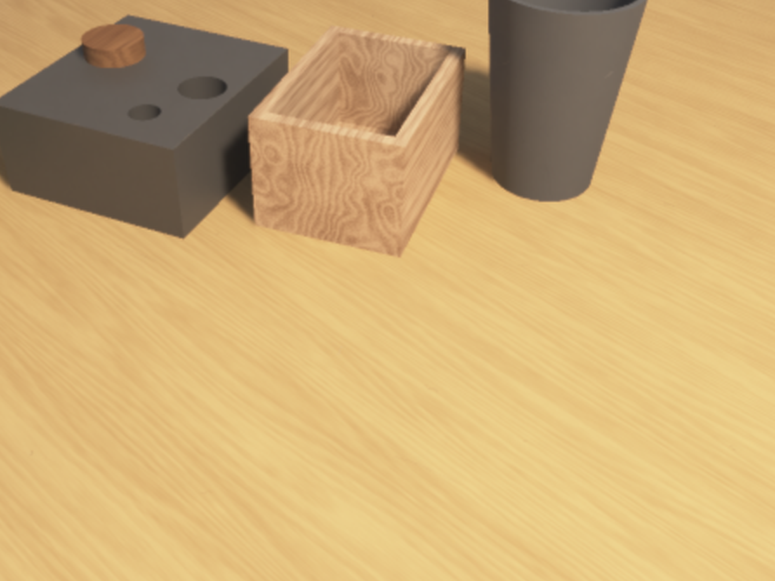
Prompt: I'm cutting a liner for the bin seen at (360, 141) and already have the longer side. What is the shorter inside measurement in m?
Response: 0.058

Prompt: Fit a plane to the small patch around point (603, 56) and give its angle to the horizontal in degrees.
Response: 84

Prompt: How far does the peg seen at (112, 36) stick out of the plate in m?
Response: 0.009

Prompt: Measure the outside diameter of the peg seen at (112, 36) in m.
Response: 0.029

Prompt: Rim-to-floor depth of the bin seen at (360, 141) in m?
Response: 0.051

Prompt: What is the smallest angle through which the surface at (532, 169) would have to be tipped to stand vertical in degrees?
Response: 6

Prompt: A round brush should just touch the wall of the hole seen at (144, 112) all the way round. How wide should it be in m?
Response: 0.015

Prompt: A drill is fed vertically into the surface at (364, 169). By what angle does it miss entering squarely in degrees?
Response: 90

